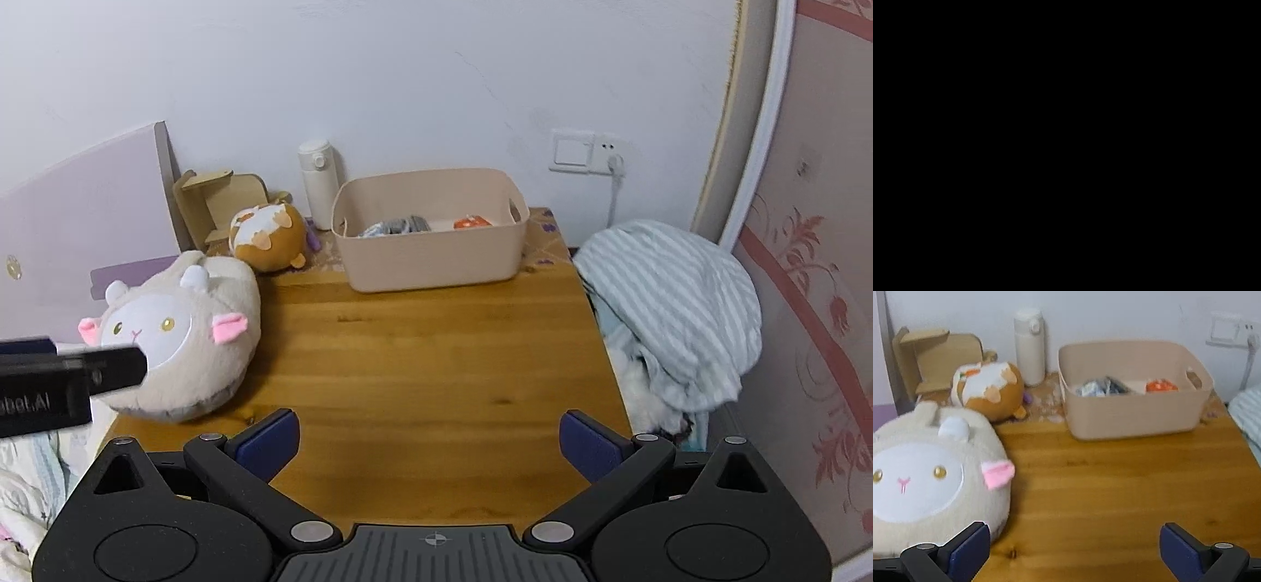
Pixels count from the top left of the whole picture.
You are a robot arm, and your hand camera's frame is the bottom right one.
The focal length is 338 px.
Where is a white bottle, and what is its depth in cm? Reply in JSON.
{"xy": [1029, 351], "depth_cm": 73.0}
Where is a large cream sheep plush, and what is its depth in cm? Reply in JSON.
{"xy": [918, 481], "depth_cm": 39.9}
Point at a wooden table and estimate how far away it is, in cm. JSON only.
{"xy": [1121, 504], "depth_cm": 56.9}
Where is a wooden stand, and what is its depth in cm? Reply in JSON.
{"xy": [931, 363], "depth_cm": 72.2}
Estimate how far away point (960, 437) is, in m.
0.46
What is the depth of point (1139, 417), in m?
0.64
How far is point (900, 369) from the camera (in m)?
0.67
